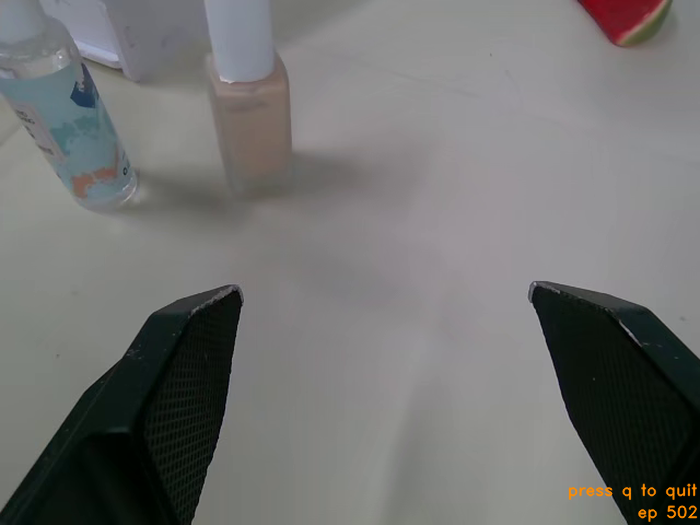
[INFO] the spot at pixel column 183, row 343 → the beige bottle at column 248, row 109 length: 15.2 cm
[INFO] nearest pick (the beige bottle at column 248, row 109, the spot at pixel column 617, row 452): the spot at pixel column 617, row 452
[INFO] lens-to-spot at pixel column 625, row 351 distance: 6.8 cm
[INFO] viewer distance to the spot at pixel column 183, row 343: 6.8 cm
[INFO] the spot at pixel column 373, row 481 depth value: 15.8 cm
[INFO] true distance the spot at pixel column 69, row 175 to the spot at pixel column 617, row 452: 23.1 cm
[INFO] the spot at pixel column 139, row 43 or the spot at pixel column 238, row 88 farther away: the spot at pixel column 139, row 43
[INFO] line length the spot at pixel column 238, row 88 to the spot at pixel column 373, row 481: 17.0 cm
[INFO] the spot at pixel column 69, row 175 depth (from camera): 20.2 cm
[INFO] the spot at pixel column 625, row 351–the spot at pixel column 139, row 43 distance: 30.2 cm
